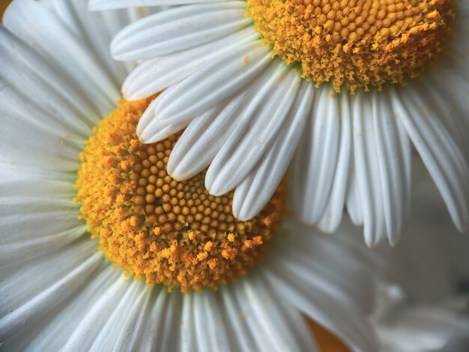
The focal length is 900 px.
(1) Distance between the curved petal at pixel [341, 172] and the white daisy petal at pixel [368, 171] please
Solution: 2mm
(2) Give me the range from the camera to the white daisy petal at pixel [368, 171].
Solution: 71mm
(3) Give me the range from the camera to the curved petal at pixel [341, 172].
Solution: 71mm
(4) The yellow disc floret at pixel [164, 212] is how far from the camera?
Solution: 71mm
(5) So how far away from us is the spot at [165, 65] in this picture?
Solution: 69mm
(6) At what distance from the camera does the spot at [79, 248] appear?
Solution: 74mm
(7) How far is the yellow disc floret at pixel [164, 212] away from the spot at [418, 94]?
Solution: 23mm
